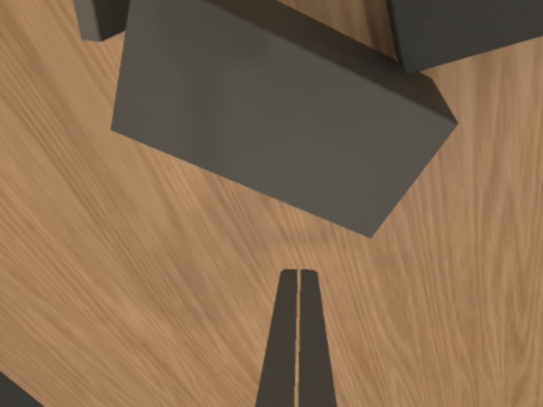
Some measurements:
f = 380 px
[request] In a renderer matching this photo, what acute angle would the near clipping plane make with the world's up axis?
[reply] roughly 53 deg
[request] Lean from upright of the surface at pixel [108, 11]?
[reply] roughly 0 deg
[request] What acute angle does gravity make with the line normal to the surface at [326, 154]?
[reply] roughly 0 deg
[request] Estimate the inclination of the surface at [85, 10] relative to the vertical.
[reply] roughly 90 deg
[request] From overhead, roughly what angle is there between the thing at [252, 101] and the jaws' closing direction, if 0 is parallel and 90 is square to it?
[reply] roughly 23 deg
